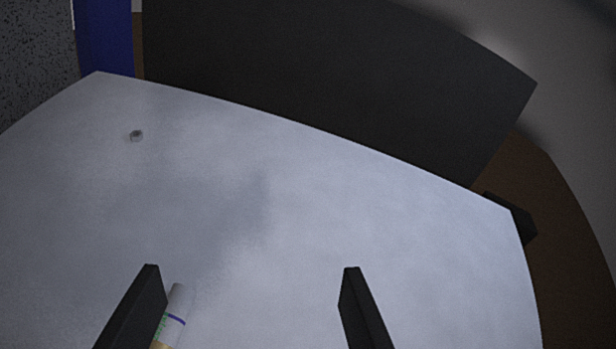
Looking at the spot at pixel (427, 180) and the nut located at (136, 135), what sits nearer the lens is the nut located at (136, 135).
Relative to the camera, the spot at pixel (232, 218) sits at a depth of 0.26 metres.
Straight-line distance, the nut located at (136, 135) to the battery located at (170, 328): 0.26 metres.
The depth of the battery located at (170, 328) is 0.15 metres.
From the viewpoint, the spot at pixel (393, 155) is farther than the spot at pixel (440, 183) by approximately 0.20 metres.
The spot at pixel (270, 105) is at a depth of 0.61 metres.
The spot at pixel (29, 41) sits 0.28 metres from the camera.
